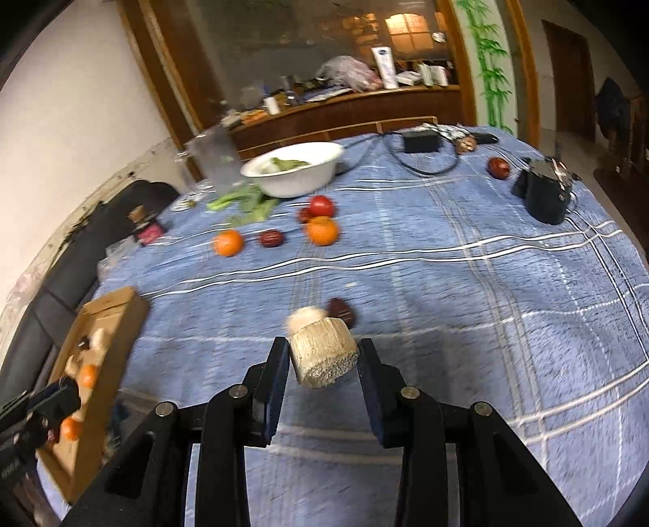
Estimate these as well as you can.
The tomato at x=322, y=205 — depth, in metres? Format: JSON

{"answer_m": 0.278}

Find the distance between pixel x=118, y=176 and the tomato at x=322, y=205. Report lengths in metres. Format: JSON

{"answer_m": 1.516}

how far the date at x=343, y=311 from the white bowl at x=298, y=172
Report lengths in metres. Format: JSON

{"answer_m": 0.207}

